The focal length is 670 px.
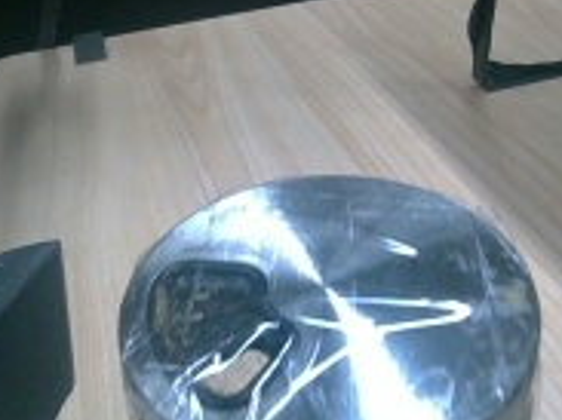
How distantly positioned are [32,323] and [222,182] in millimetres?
291

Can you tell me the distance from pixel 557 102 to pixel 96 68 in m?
0.333

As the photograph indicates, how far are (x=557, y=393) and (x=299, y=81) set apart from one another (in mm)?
296

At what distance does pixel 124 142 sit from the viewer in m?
0.419

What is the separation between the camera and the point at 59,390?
9.3 cm

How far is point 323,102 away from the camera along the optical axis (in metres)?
0.444

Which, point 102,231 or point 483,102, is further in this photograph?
point 483,102

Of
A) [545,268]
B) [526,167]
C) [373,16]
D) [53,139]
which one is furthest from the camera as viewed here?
[373,16]

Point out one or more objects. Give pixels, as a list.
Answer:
- jar [333, 329]

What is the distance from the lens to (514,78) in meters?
0.446

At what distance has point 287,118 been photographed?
1.409ft

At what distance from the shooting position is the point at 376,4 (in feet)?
1.935

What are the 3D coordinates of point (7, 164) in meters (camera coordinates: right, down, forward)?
(-0.167, -0.028, 0.409)

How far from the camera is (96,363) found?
0.268 meters

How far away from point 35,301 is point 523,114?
37.8 centimetres

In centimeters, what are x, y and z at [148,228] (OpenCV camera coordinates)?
(-6.7, 1.0, 34.2)

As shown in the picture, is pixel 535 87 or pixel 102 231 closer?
pixel 102 231

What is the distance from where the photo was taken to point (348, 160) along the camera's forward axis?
1.251 feet
